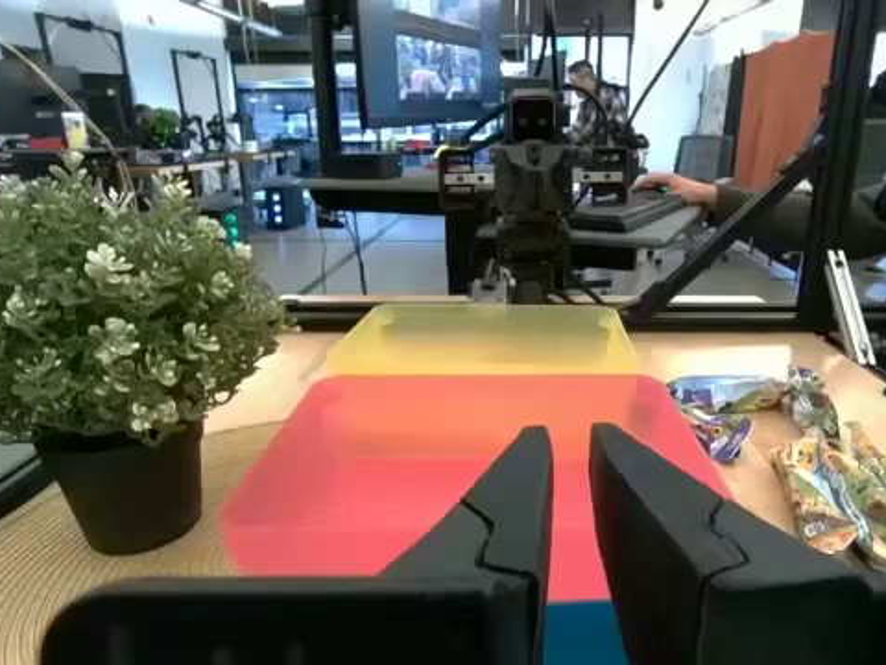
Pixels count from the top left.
range to the small potted plant seen at x=100, y=316 from gripper tips: 28.6 centimetres
